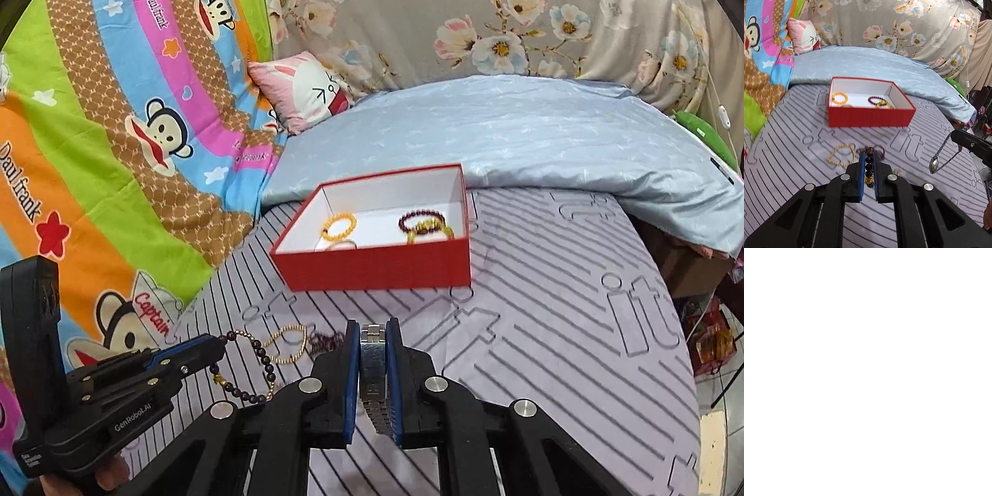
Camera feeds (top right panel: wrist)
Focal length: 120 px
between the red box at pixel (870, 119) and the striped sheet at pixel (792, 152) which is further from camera The red box is further.
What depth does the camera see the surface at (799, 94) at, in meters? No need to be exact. The surface at (799, 94) sits about 0.37 meters away.
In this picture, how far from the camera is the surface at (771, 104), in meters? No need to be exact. Around 0.32 meters.
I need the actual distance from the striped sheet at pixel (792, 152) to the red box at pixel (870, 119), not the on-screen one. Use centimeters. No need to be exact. Best guess: 20 centimeters.
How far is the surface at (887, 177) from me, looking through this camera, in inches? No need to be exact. Roughly 3 inches from the viewpoint.
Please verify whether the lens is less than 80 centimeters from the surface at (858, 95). Yep.
